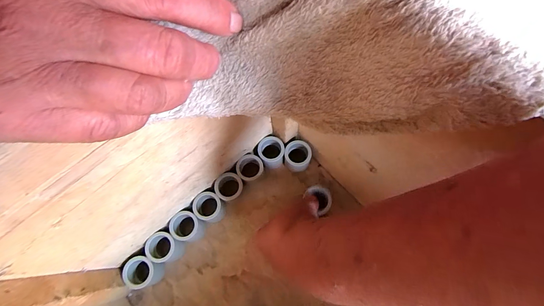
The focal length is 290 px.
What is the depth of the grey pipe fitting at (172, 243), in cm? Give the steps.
Opposite edges: (144, 247), (184, 247)
Physical size ~ 4.6 cm
Apparent size = 184 - 144 = 40 px
Depth = focal length * physical size / apparent size = 290 * 4.6 / 40 = 33.4 cm
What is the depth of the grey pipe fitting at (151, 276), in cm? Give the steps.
Opposite edges: (121, 272), (164, 272)
Physical size ~ 4.7 cm
Apparent size = 164 - 121 = 43 px
Depth = focal length * physical size / apparent size = 290 * 4.7 / 43 = 31.7 cm
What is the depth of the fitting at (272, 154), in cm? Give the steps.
Opposite edges: (271, 135), (271, 168)
Physical size ~ 4.1 cm
Apparent size = 168 - 135 = 33 px
Depth = focal length * physical size / apparent size = 290 * 4.1 / 33 = 36.0 cm
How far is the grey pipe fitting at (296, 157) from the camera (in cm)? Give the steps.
Opposite edges: (298, 139), (298, 172)
Physical size ~ 4.0 cm
Apparent size = 172 - 139 = 33 px
Depth = focal length * physical size / apparent size = 290 * 4.0 / 33 = 35.2 cm
